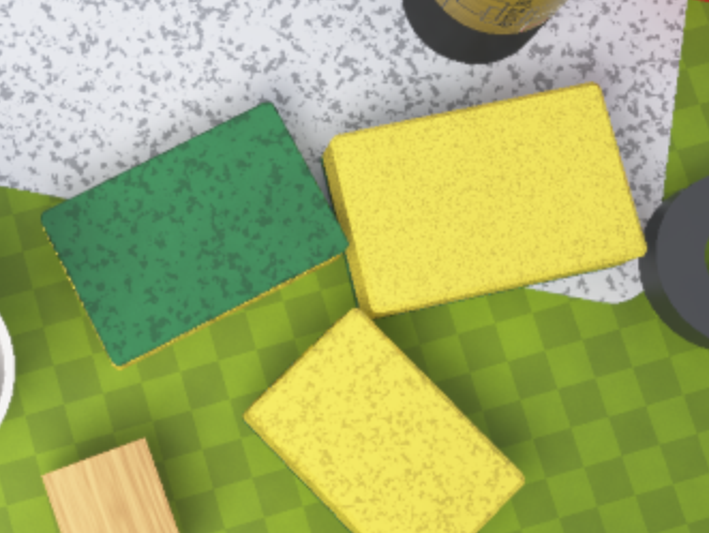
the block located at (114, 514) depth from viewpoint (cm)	48.0
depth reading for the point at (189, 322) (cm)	50.5
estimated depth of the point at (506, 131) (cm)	53.2
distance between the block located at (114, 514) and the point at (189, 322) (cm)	7.7
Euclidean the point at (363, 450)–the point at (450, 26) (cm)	16.8
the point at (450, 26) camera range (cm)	53.6
